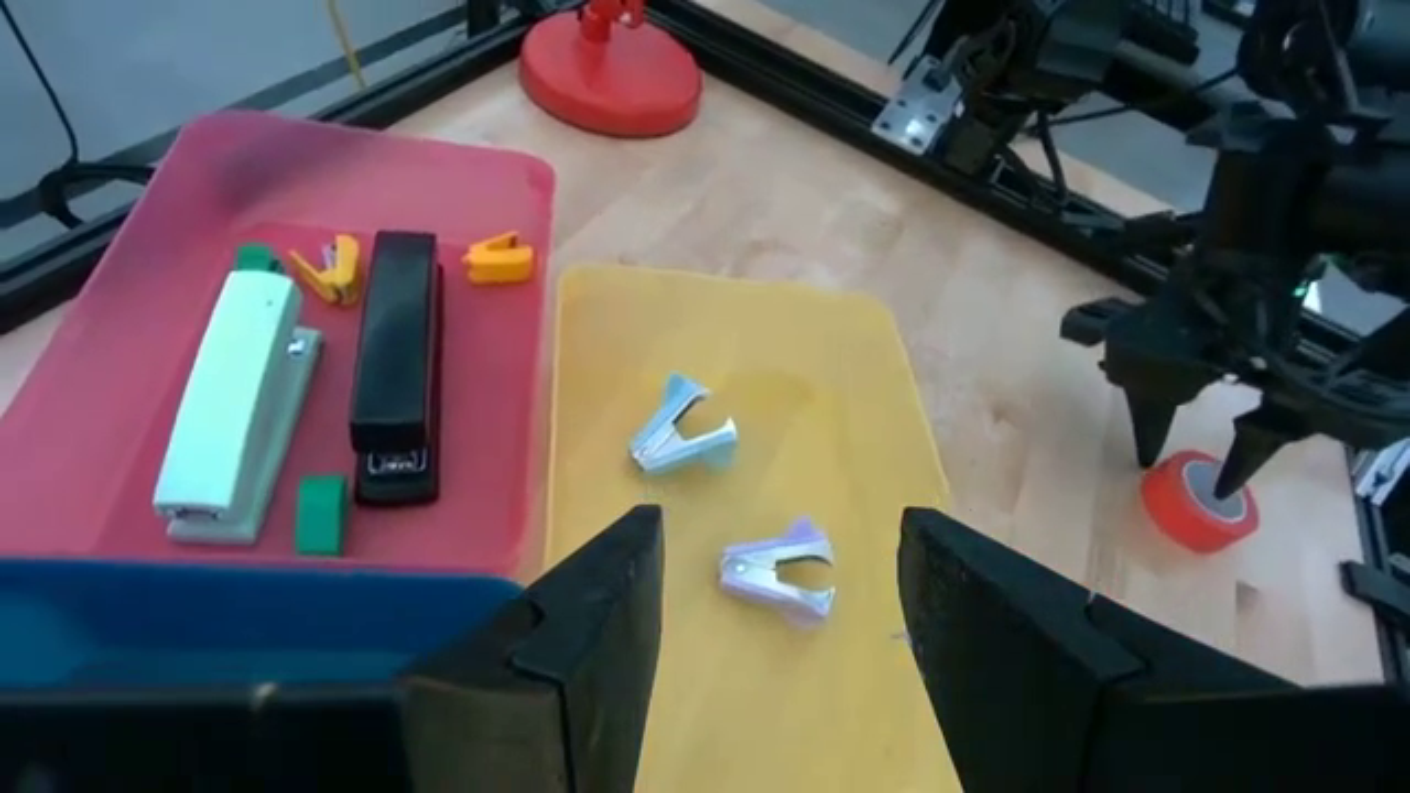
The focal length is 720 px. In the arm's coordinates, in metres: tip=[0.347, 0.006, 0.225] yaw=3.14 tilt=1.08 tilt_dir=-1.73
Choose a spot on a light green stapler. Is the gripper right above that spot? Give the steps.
Light green stapler: pixel (232, 408)
Going straight down, the gripper lands: below the image
Error right in the image ≈ -0.167 m
Error up in the image ≈ 0.134 m
Image right, in the arm's axes = (cos(yaw), sin(yaw)) = (cos(3.14), sin(3.14)) = (-1.000, 0.002)
Image up, in the arm's axes = (-sin(yaw), cos(yaw)) = (-0.002, -1.000)
Move = error right × image right + error up × image up = -0.167 × (-1.000, 0.002) + 0.134 × (-0.002, -1.000) = (0.167, -0.134) m
Goal = tip + move = (0.347, 0.006) + (0.167, -0.134) = (0.514, -0.128) m
Distance to move = √(0.167² + (-0.134)²) = 0.214 m
Lined up (within 0.02 m)? 0.214 ≥ 0.02, so no
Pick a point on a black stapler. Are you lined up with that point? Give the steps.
Black stapler: pixel (397, 362)
Going straight down, the gripper lands: below the image
Error right in the image ≈ -0.108 m
Error up in the image ≈ 0.164 m
Image right, in the arm's axes = (cos(yaw), sin(yaw)) = (cos(3.14), sin(3.14)) = (-1.000, 0.002)
Image up, in the arm's axes = (-sin(yaw), cos(yaw)) = (-0.002, -1.000)
Move = error right × image right + error up × image up = -0.108 × (-1.000, 0.002) + 0.164 × (-0.002, -1.000) = (0.108, -0.164) m
Goal = tip + move = (0.347, 0.006) + (0.108, -0.164) = (0.455, -0.158) m
Distance to move = √(0.108² + (-0.164)²) = 0.196 m
Lined up (within 0.02 m)? 0.196 ≥ 0.02, so no
